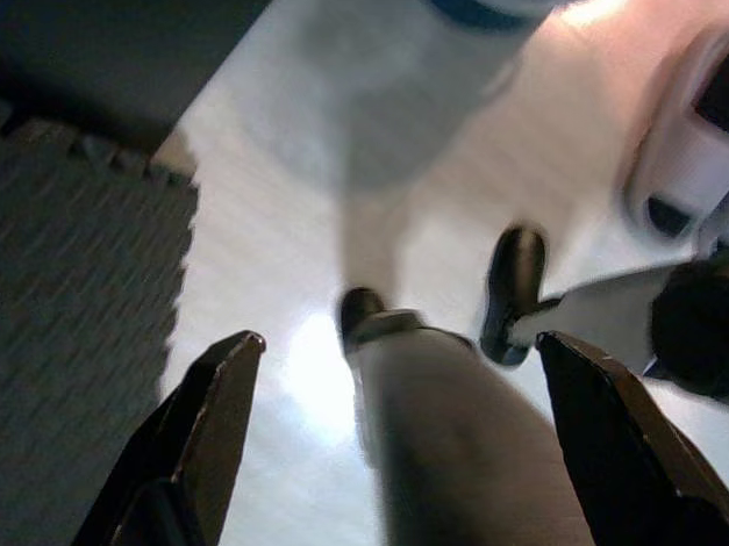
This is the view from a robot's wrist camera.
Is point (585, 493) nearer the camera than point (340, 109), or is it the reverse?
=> point (585, 493)
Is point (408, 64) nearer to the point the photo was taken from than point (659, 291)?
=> nope
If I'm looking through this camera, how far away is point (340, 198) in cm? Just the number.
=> 58.2
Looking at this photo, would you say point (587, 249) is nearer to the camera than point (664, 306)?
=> nope
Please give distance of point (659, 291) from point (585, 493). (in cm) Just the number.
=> 31.4
